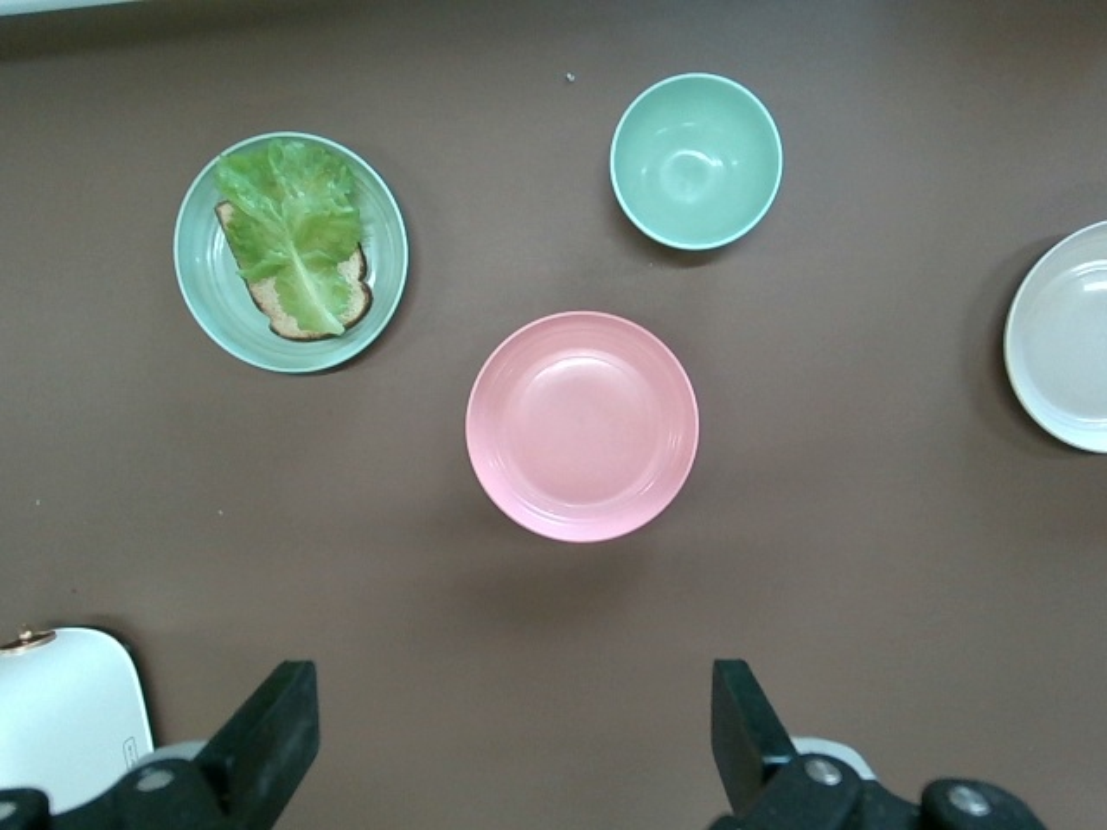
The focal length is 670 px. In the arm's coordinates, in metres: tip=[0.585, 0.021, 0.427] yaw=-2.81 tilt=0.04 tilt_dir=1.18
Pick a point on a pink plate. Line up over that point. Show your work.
Pink plate: at (582, 422)
Going straight down, the gripper lands at: (561, 435)
Gap right in the image ~ 0.018 m
Gap up in the image ~ 0.011 m
Image right, in the arm's axes = (cos(yaw), sin(yaw)) = (cos(-2.81), sin(-2.81)) = (-0.946, -0.326)
Image up, in the arm's axes = (-sin(yaw), cos(yaw)) = (0.326, -0.946)
Move = gap right * image right + gap up * image up = 0.018 * (-0.946, -0.326) + 0.011 * (0.326, -0.946) = (-0.013, -0.016) m
Goal = tip + move = (0.585, 0.021) + (-0.013, -0.016) = (0.572, 0.005) m
Distance to move = sqrt((-0.013)**2 + (-0.016)**2) = 0.021 m
Already lined up (within 0.02 m)? 0.021 >= 0.02, so no
